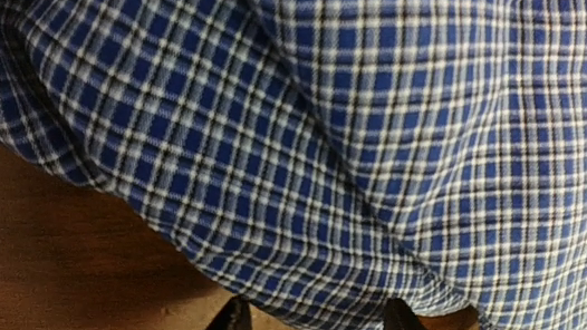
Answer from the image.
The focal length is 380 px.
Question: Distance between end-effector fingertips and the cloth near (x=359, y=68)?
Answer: The cloth near (x=359, y=68) lies roughly 0.069 m from the fingertips.

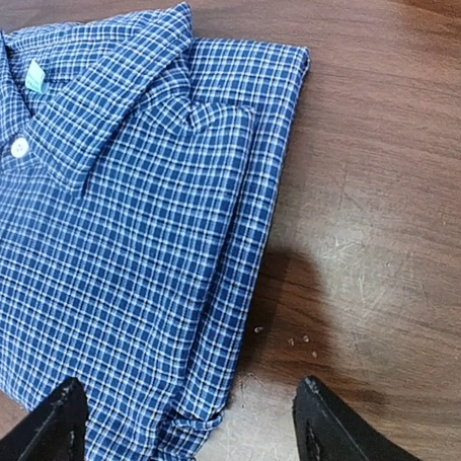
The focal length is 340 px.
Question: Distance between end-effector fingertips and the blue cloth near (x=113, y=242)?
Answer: The blue cloth near (x=113, y=242) lies roughly 0.080 m from the fingertips.

